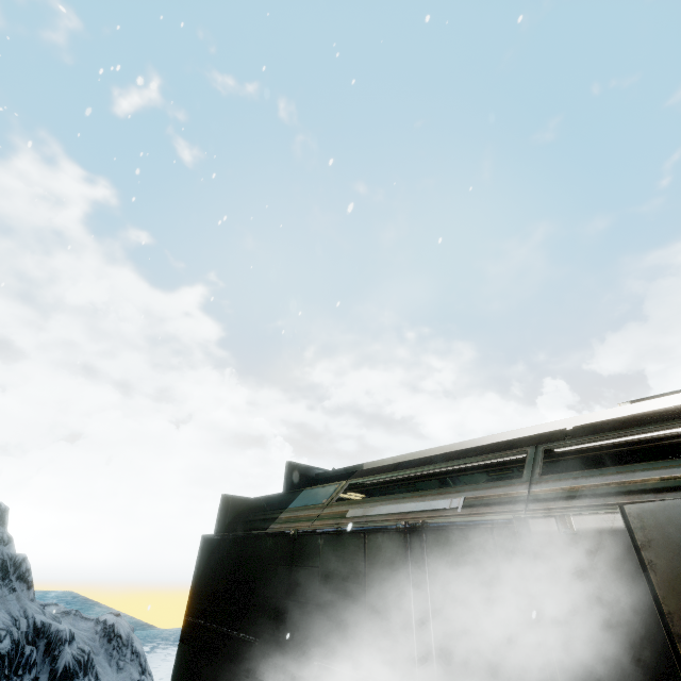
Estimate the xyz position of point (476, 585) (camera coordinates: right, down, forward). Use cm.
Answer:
(133, 240, 333)

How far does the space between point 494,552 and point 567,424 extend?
3.74 m

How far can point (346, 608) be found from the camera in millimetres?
4297

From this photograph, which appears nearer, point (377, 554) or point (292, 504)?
point (377, 554)

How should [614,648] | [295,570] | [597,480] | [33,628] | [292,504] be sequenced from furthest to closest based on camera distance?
1. [33,628]
2. [292,504]
3. [295,570]
4. [597,480]
5. [614,648]

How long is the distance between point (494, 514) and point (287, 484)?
23.6ft

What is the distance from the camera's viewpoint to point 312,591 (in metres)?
4.81

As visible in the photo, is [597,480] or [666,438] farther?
[666,438]

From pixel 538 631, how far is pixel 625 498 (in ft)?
4.50

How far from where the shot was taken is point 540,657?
110 inches

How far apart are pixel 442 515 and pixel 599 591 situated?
1.63 m

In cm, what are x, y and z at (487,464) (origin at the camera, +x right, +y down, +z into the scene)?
(230, 194, 532)

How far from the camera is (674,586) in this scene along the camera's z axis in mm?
2287

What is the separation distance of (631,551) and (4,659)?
35.9ft

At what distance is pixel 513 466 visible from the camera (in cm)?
539

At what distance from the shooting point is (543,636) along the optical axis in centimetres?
288

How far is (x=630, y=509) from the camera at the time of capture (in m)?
2.61

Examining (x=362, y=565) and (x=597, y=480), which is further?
(x=362, y=565)

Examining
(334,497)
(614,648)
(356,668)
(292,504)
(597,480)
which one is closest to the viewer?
(614,648)

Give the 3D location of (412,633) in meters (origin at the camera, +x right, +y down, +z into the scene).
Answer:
(0.76, 3.09, 3.59)

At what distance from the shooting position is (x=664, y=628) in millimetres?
2285

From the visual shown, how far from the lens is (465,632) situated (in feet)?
10.6

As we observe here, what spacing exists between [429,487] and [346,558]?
5.71m
